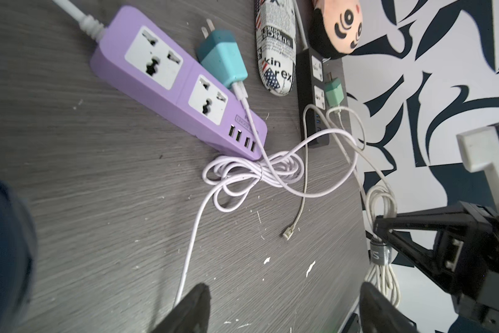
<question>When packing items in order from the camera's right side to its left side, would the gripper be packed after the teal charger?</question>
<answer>no</answer>
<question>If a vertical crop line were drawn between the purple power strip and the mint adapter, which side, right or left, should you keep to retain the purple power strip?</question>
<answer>left</answer>
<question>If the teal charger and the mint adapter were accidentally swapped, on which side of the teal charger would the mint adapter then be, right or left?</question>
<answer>left</answer>
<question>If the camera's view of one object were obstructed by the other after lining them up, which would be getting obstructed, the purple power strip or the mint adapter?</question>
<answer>the mint adapter</answer>
